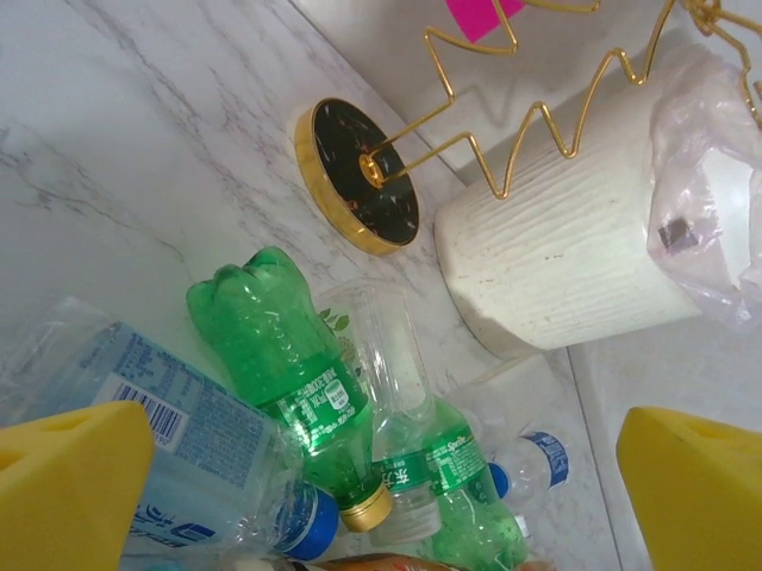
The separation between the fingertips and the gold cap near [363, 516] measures 18 cm.
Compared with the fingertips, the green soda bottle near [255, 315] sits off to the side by 7 cm left.
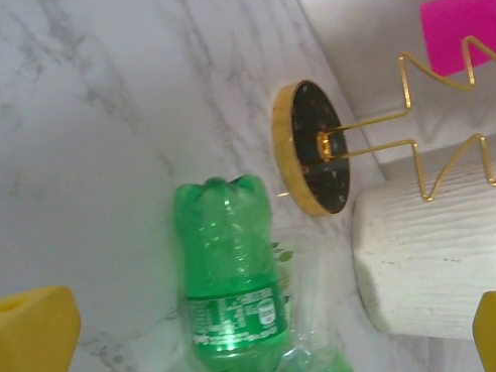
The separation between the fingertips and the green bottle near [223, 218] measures 15 cm.
